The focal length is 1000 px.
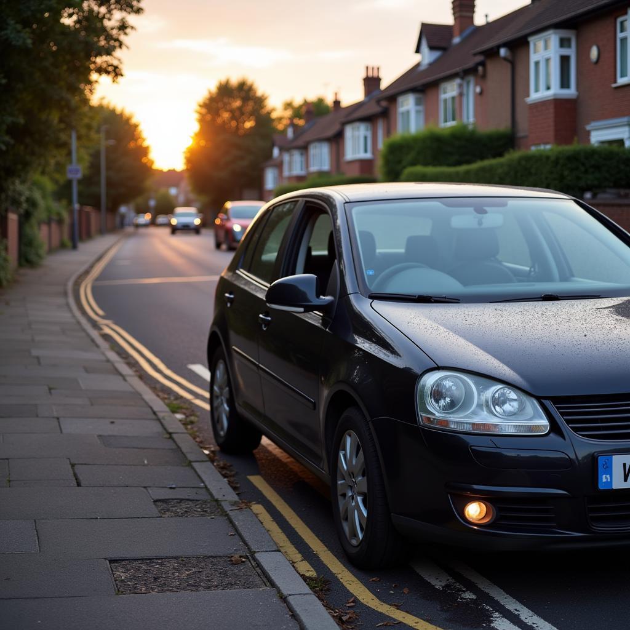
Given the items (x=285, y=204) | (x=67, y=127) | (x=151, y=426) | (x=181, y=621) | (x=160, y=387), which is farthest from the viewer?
(x=67, y=127)

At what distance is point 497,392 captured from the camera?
3.80 meters

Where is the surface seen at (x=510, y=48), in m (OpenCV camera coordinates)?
(6.45, -8.78, 32.75)

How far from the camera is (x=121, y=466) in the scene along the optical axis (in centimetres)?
630

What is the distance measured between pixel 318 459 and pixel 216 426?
7.47 feet

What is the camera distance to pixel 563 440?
3691 millimetres

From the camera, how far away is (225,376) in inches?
266

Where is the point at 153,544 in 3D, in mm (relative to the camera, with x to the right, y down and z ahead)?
(-764, 1088, 4711)

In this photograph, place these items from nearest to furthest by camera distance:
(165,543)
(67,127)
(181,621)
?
1. (181,621)
2. (165,543)
3. (67,127)

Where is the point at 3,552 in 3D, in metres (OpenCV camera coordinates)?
(-1.41, 1.07, 4.50)

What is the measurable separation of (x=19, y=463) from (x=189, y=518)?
1.56 m

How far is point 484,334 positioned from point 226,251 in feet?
114

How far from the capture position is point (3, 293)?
1988cm

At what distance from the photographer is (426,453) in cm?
383

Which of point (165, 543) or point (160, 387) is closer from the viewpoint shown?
point (165, 543)

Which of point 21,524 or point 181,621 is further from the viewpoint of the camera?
point 21,524

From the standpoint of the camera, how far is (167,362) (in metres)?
11.5

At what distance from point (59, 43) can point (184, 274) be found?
26.4ft

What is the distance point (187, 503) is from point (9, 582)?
152 cm

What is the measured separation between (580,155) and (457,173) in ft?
16.4

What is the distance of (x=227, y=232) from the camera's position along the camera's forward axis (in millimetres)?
37125

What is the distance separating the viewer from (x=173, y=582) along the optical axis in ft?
13.8

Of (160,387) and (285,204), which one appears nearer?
(285,204)
